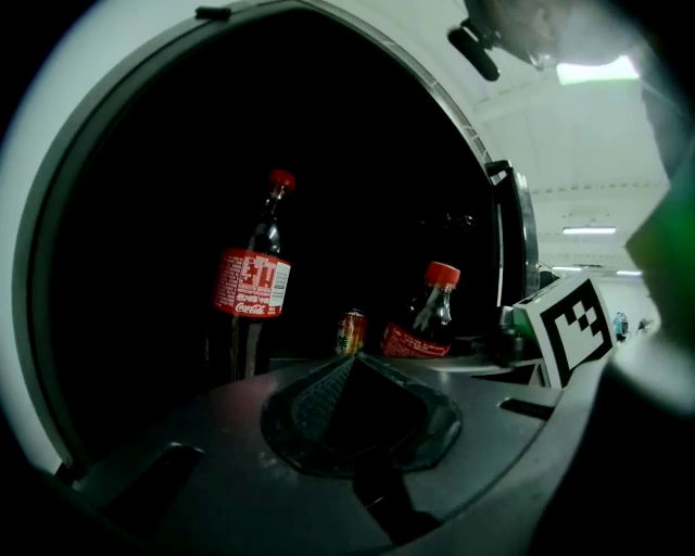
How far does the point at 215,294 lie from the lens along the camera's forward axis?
3.77 inches

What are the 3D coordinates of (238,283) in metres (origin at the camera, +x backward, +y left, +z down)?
(-0.096, 0.073, 0.005)

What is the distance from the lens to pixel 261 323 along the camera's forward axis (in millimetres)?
106

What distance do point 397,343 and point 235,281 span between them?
13.3 centimetres

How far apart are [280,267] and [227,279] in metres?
0.04

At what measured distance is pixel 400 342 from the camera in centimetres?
12.9

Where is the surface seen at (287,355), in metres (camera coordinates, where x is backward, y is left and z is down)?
(-0.282, 0.118, 0.150)

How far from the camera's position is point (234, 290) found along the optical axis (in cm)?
9.5

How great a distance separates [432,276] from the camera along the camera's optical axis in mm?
132

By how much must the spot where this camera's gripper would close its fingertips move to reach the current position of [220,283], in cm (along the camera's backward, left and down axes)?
(1.5, 9.6, -4.8)

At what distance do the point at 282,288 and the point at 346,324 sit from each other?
0.19 metres

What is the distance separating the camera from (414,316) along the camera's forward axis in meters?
0.13

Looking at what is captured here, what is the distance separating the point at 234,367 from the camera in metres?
0.10

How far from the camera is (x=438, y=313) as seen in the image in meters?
0.12

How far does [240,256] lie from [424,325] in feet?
0.48

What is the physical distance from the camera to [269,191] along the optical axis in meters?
0.12

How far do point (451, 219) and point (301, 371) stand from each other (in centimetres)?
24.9

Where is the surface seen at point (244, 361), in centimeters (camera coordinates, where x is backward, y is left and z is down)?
(-10.2, 7.8, 6.3)

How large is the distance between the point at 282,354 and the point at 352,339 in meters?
0.13
